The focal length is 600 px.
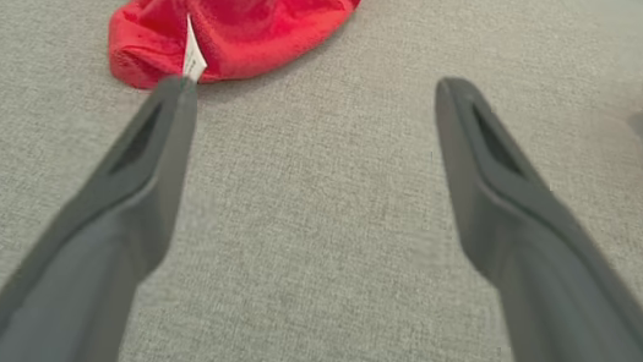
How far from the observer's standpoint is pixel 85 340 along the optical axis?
0.228ft

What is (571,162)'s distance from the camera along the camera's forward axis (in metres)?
0.30

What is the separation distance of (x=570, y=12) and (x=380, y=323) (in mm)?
303

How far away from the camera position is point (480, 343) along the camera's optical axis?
23.8 cm

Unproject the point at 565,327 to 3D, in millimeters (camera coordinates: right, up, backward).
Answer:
(26, -15, -69)

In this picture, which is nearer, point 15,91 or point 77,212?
point 77,212

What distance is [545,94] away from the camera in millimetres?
334

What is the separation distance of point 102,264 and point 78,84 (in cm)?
23.3

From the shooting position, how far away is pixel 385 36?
13.63 inches

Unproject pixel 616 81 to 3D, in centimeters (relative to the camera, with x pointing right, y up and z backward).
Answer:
(17.7, 6.0, -35.9)

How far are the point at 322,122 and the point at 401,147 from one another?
0.127 ft

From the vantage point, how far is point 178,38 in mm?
277

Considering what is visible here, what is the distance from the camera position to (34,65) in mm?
285

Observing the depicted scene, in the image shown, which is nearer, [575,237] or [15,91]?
[575,237]

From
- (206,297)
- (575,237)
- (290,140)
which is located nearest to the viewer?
(575,237)

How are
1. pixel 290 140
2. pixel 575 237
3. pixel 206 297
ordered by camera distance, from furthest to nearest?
1. pixel 290 140
2. pixel 206 297
3. pixel 575 237

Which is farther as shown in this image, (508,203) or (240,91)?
(240,91)

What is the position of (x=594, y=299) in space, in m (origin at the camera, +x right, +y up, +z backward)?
(0.030, -0.012, -0.069)

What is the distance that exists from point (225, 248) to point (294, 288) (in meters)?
0.03

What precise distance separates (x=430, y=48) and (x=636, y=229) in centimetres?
14.0

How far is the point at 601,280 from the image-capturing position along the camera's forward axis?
0.07 metres

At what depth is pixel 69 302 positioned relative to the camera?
6.9cm

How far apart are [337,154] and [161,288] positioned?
0.10 meters
